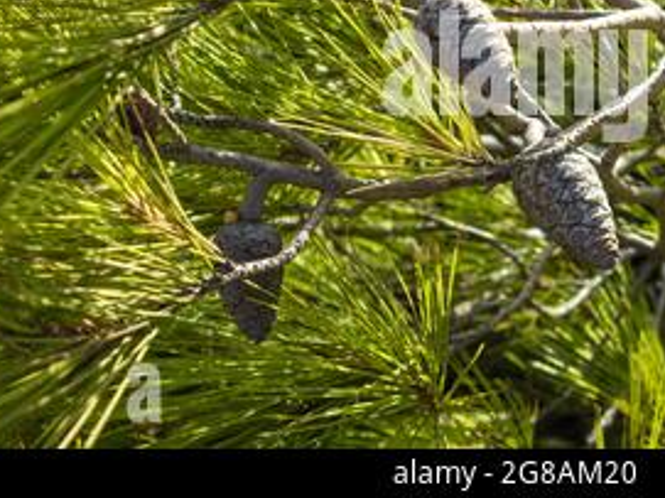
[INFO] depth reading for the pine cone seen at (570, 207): 1.15 meters
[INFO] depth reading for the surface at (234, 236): 1.22 meters
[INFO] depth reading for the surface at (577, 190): 1.15 meters
